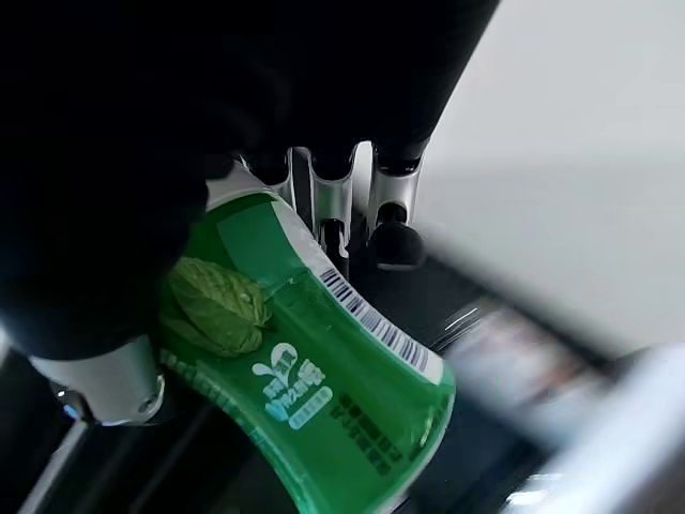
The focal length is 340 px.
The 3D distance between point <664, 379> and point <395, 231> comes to 22.6cm.
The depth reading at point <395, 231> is 11.8cm.
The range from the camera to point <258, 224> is 8.9cm.
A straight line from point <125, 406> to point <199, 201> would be 5.7cm long.
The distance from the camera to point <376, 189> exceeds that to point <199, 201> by 6.7cm.
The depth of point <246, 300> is 8.5cm.
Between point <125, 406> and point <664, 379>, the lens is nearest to point <125, 406>.
